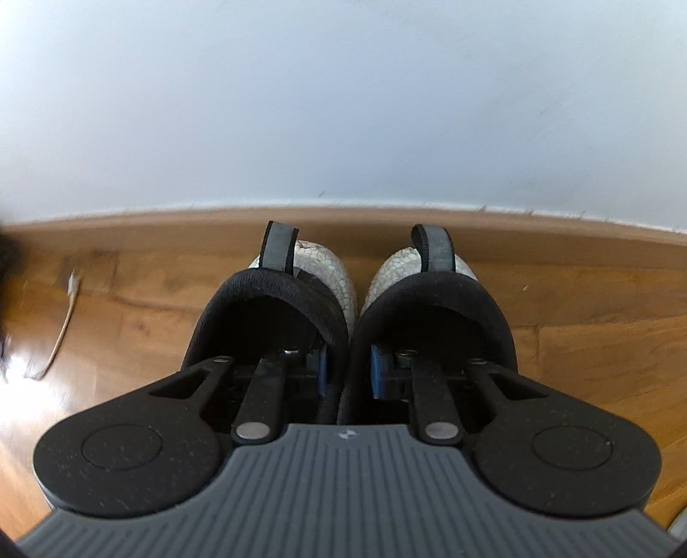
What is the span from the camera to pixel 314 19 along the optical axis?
0.116 metres

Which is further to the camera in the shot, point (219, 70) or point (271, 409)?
point (219, 70)

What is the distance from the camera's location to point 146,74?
14.1cm

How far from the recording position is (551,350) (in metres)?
0.218

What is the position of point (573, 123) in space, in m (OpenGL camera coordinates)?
(0.136, 0.084, -0.142)

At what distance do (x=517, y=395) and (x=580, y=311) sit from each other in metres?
0.220

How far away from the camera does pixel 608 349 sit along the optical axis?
20.8 centimetres

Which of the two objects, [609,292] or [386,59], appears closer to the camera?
[386,59]

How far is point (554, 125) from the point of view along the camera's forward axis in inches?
5.89

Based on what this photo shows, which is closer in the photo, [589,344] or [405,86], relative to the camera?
[405,86]

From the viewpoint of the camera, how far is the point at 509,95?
139 mm

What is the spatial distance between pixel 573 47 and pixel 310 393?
188 millimetres

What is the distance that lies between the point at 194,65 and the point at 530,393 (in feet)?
0.692

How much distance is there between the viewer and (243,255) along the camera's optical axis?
273 millimetres

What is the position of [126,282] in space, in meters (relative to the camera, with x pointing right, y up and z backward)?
(-0.234, -0.021, -0.280)

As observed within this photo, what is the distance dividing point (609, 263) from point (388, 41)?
0.269 metres

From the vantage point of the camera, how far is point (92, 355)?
0.257 meters
